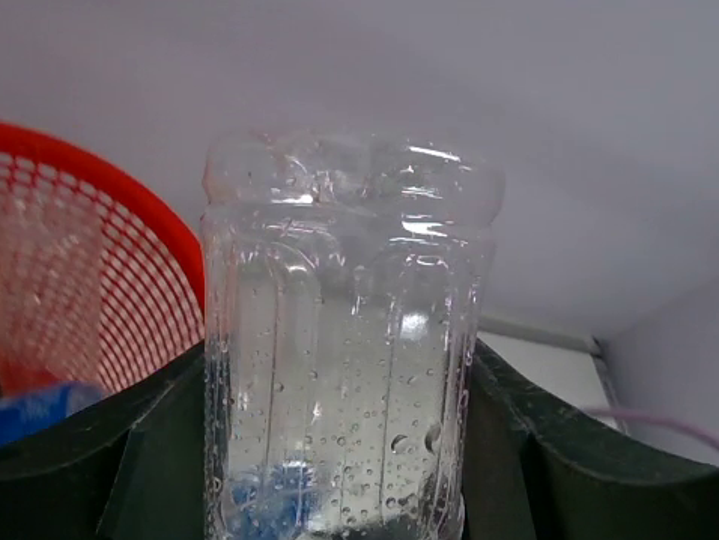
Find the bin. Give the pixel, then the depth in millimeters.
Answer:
[75, 257], 361 millimeters

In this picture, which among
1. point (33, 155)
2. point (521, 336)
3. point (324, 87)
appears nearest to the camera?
point (33, 155)

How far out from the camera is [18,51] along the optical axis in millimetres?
445

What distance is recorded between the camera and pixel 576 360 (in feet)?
2.898

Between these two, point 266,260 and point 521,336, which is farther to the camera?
point 521,336

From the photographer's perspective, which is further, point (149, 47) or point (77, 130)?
point (77, 130)

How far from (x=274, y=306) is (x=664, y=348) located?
2.885ft

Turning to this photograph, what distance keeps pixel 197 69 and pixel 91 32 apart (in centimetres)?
8.0

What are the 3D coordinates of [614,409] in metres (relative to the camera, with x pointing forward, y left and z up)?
(0.858, -0.377, -0.207)

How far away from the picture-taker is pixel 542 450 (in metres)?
0.074

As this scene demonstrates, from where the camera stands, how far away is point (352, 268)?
123 millimetres

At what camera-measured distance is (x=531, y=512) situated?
0.240ft

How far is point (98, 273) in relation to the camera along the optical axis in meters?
0.372

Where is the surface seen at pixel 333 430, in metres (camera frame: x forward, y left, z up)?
(0.122, 0.005, -0.033)

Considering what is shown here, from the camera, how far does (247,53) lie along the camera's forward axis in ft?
1.533

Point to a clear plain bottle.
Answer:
(339,378)

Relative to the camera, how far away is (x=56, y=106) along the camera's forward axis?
487 millimetres

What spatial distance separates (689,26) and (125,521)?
1.858ft

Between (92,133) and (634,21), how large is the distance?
466 millimetres
